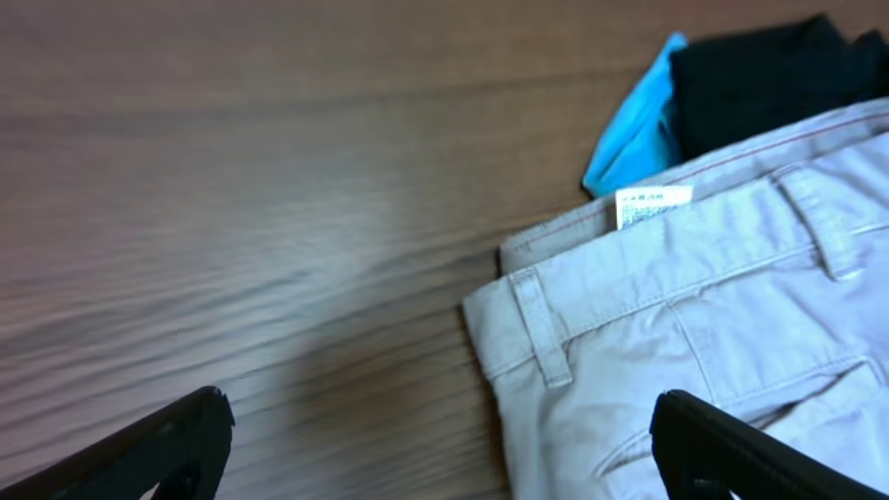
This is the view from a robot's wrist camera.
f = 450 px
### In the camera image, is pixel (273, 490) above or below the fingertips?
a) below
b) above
a) below

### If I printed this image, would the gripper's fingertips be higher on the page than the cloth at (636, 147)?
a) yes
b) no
b) no

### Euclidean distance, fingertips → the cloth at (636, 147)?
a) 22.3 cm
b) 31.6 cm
a) 22.3 cm

